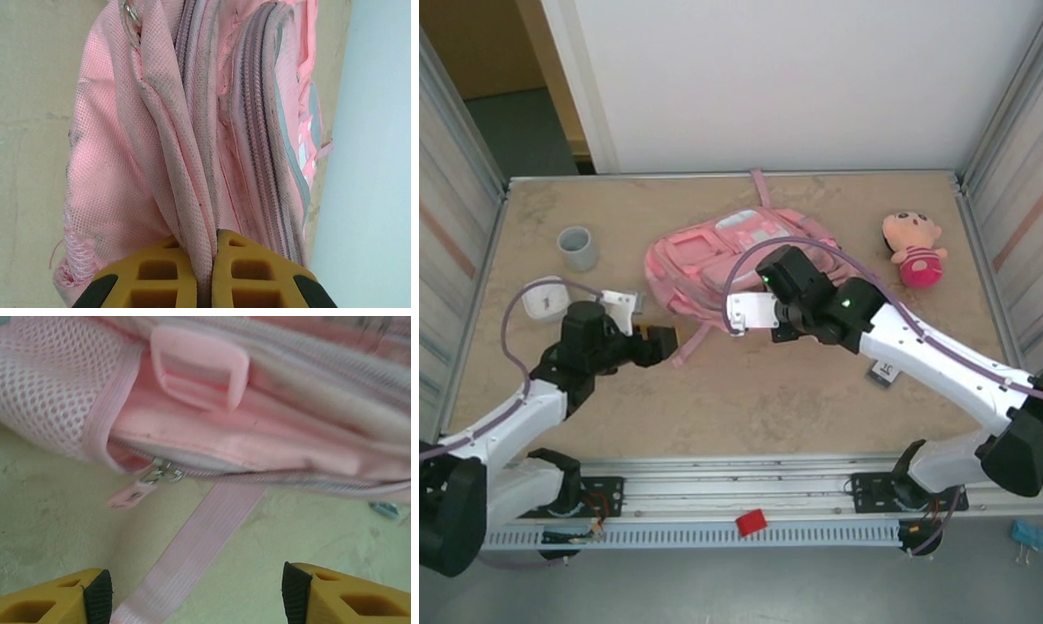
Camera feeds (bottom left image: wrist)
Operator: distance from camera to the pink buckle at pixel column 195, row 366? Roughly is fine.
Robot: 98 mm.
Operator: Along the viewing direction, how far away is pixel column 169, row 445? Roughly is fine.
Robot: 106 mm from the camera.
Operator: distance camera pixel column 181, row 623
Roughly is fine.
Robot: Close to 194 mm.
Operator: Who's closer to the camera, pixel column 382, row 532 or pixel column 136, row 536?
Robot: Pixel column 136, row 536 is the nearer one.
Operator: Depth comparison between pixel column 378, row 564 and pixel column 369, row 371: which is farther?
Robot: Pixel column 378, row 564 sits farther back.
